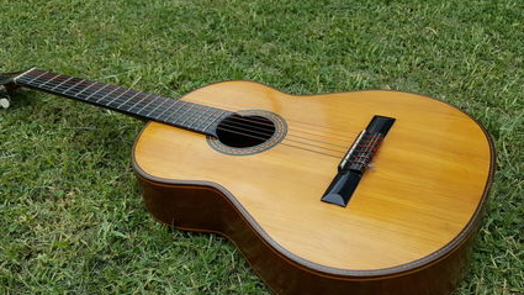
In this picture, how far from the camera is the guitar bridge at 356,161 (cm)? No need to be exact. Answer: I'd say 98cm.
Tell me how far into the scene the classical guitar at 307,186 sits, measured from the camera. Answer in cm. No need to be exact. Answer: Its depth is about 96cm.
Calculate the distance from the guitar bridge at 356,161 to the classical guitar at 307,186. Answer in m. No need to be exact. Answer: That's roughly 0.09m.
